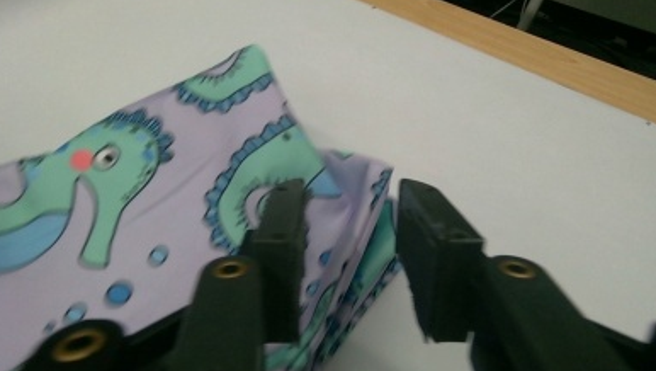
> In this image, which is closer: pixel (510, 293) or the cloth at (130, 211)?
Pixel (510, 293) is nearer the lens.
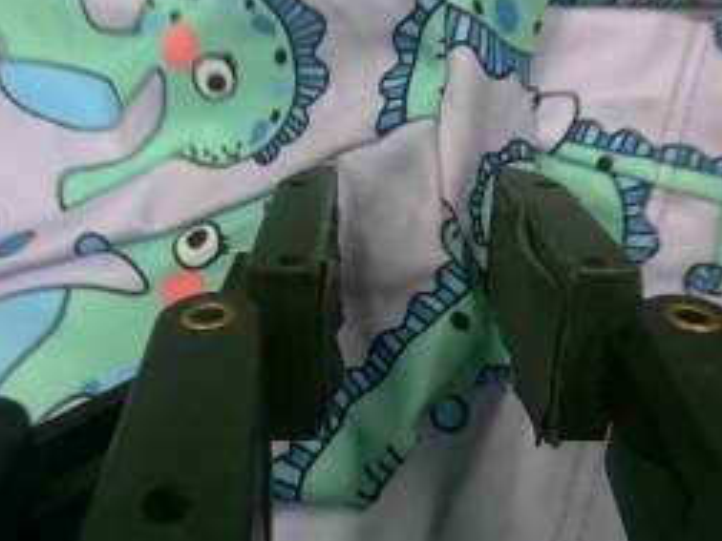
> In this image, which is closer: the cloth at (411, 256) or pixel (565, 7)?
The cloth at (411, 256) is nearer the lens.
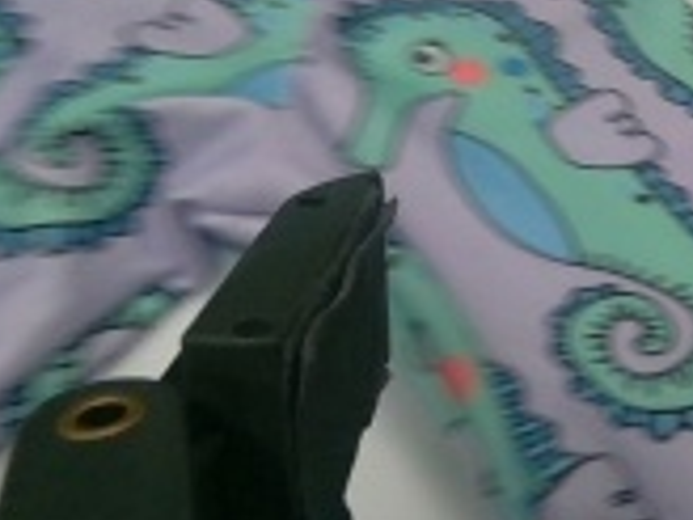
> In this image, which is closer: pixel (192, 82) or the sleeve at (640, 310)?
The sleeve at (640, 310) is nearer the lens.
